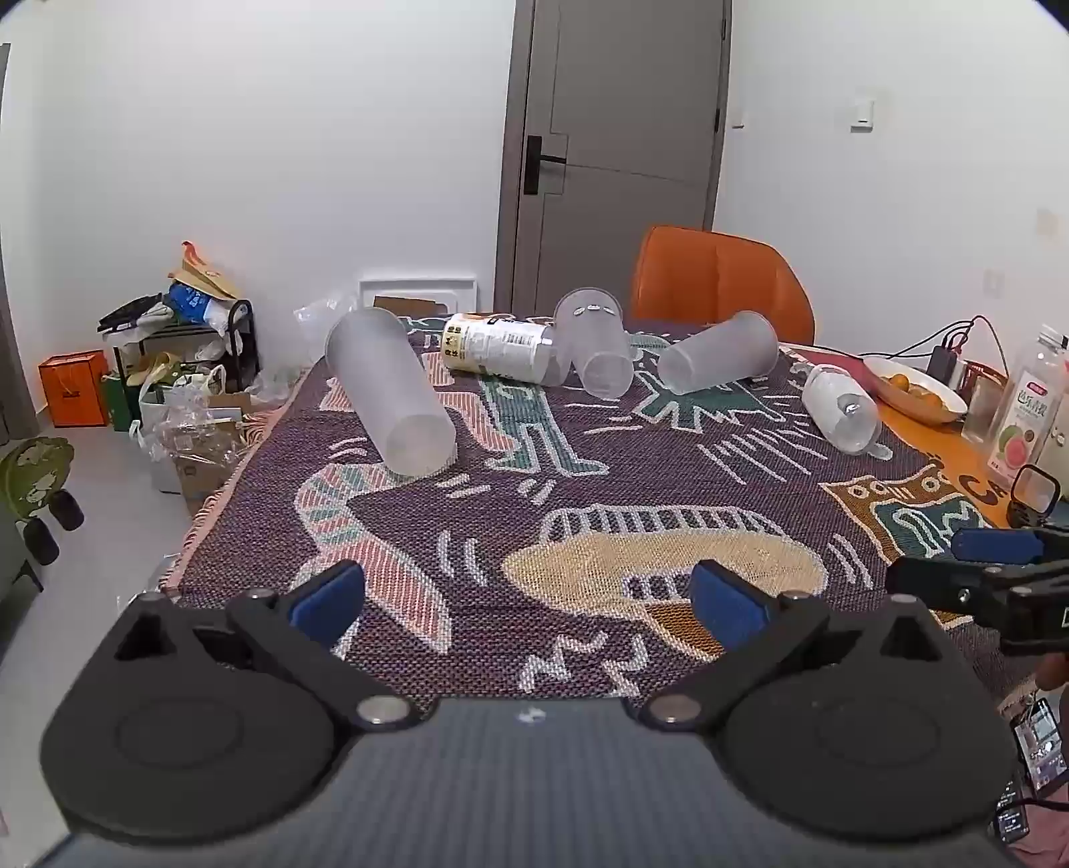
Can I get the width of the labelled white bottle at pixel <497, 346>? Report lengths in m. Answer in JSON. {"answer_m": 0.064}
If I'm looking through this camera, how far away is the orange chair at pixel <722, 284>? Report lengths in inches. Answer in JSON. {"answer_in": 40.0}
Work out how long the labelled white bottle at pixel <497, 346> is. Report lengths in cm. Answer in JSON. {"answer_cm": 11.6}
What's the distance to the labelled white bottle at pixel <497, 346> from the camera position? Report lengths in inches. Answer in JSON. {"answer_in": 19.0}
